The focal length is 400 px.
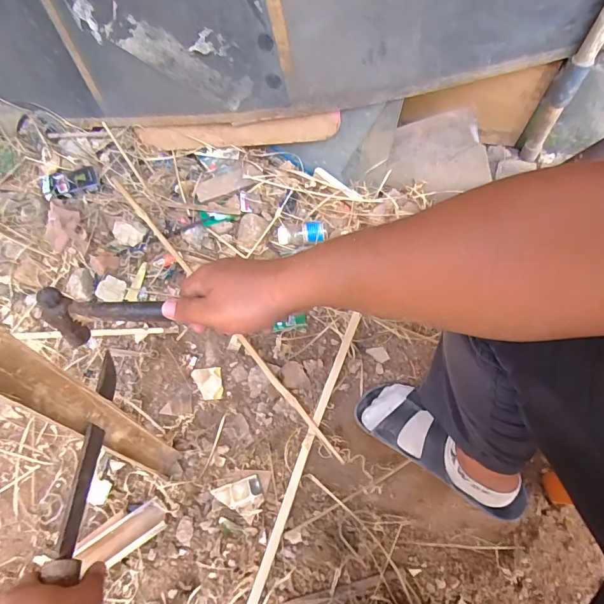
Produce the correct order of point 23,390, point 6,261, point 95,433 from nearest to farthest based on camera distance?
point 23,390
point 95,433
point 6,261

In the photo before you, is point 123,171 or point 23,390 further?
point 123,171

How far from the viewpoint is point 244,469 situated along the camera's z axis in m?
0.625

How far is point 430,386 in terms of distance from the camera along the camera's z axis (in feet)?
1.747

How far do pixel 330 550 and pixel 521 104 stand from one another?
86.2cm

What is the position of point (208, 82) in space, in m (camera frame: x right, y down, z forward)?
(-0.170, -0.398, 0.731)

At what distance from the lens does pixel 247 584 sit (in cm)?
54.9

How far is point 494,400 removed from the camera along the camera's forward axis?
0.397 m

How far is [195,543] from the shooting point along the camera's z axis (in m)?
0.593

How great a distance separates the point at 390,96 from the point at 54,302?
24.35 inches

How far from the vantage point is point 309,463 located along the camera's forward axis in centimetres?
63.0

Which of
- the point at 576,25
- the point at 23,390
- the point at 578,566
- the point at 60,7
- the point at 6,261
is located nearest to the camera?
the point at 23,390

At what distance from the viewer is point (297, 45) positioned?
64.1cm

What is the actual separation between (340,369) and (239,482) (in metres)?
0.236

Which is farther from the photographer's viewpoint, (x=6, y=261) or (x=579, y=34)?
(x=6, y=261)

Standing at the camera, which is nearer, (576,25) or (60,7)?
(576,25)

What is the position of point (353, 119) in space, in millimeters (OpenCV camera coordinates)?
(96, -336, 743)

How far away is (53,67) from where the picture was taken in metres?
0.821

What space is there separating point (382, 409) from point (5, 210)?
854mm

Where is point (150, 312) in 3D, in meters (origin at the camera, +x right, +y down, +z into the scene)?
(-0.142, 0.010, 0.378)

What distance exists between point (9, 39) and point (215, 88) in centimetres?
44.5

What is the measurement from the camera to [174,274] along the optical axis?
2.601 feet

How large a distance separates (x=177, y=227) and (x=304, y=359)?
0.384m
